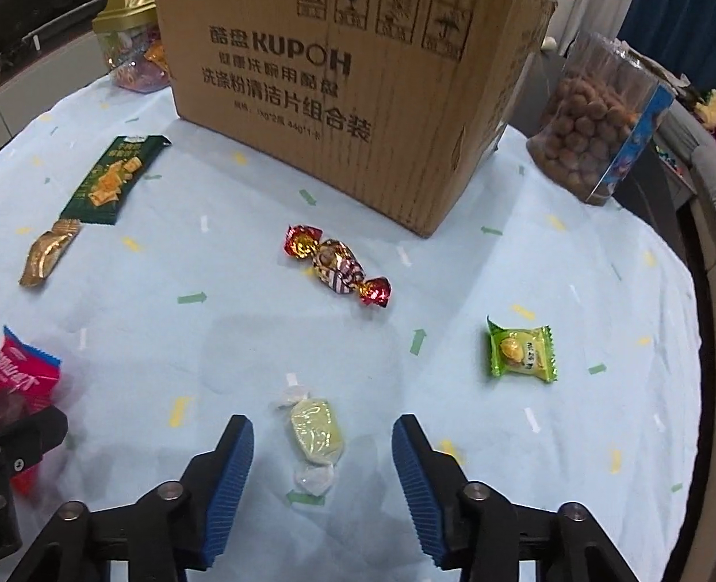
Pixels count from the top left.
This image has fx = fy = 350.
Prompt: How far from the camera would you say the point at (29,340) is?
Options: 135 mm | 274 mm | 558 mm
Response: 135 mm

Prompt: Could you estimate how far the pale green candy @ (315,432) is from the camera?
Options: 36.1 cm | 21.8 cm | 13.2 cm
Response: 13.2 cm

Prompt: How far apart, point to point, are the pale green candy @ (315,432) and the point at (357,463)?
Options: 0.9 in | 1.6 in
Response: 0.9 in

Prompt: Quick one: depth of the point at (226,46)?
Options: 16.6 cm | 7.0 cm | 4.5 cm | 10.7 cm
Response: 16.6 cm

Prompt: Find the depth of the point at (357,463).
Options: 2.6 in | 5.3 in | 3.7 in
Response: 5.3 in

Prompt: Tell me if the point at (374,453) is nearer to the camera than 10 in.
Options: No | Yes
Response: Yes

